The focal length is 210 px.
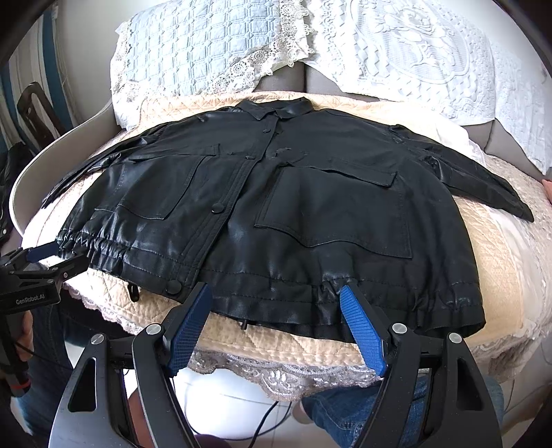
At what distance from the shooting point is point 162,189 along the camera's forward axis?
0.252 meters

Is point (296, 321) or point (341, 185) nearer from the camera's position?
point (296, 321)

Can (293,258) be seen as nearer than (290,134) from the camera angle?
Yes

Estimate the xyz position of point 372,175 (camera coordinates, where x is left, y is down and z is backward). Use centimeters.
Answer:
(-13.4, -7.6, -26.0)

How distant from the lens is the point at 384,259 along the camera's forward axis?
0.176 meters

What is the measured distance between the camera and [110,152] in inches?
13.90

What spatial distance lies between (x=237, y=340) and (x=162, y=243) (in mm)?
119

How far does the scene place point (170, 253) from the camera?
0.184m

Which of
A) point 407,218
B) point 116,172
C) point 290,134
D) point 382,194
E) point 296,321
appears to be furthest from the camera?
point 290,134

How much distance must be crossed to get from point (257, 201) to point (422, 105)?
0.571 m

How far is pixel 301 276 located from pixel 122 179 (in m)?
0.335

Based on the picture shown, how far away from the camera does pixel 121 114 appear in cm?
55.9

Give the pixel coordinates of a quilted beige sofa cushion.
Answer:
(496, 262)

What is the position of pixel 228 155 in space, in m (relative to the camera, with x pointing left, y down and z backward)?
(0.070, -0.117, -0.306)

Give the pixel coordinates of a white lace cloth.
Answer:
[413,55]

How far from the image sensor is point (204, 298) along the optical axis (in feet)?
0.328

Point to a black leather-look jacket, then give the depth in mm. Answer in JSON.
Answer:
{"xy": [276, 214], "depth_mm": 214}

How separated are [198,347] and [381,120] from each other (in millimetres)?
588

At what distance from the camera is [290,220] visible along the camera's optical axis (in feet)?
0.694

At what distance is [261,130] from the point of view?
402mm
